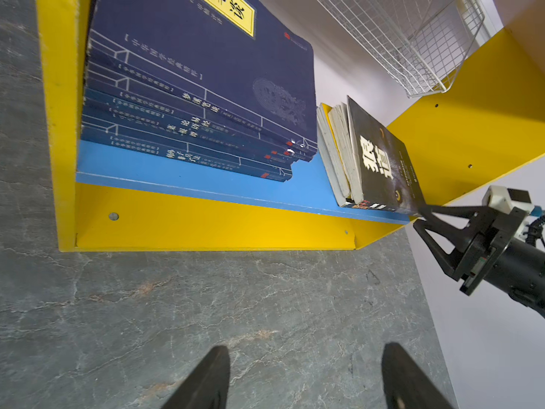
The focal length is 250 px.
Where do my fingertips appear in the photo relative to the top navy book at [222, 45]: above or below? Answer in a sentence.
The fingertips appear below the top navy book at [222, 45] in the photo.

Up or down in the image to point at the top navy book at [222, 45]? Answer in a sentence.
It's up.

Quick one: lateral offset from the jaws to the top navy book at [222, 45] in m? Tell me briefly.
Should be 0.063 meters to the left.

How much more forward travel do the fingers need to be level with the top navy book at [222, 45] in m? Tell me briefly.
Around 0.184 meters to go.

